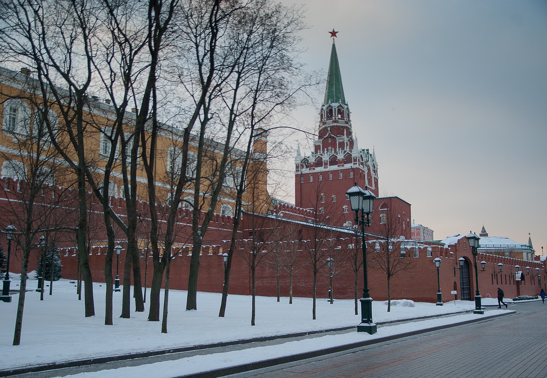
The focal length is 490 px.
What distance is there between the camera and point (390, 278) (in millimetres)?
32188

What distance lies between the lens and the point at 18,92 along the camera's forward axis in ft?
112

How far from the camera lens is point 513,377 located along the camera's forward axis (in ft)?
24.3

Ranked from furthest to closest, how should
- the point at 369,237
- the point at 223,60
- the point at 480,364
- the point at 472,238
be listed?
the point at 369,237, the point at 472,238, the point at 223,60, the point at 480,364

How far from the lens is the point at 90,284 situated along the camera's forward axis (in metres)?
15.1

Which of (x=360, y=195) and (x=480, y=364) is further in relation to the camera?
(x=360, y=195)

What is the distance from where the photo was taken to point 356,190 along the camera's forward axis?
1527cm

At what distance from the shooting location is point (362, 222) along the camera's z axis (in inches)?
603

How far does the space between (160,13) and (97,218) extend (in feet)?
52.0

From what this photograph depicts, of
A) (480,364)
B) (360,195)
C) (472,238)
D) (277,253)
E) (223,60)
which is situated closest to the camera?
(480,364)

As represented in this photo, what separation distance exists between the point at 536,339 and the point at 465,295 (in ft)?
85.7

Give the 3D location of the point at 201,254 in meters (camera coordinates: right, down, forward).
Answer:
(-5.41, 4.91, 36.91)

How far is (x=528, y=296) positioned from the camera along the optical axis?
5306 centimetres

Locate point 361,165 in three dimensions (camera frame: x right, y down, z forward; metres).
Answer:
(14.21, -3.80, 79.56)

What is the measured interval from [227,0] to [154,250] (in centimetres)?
898

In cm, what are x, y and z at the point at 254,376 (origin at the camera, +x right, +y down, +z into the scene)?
(-32, 308, 805)

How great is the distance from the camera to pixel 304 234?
148ft

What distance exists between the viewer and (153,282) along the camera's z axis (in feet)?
53.2

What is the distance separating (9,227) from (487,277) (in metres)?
39.0

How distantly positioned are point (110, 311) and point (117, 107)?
6674 mm

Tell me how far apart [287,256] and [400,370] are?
25.0m

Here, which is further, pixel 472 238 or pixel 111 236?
pixel 472 238

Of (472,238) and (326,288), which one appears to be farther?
(326,288)
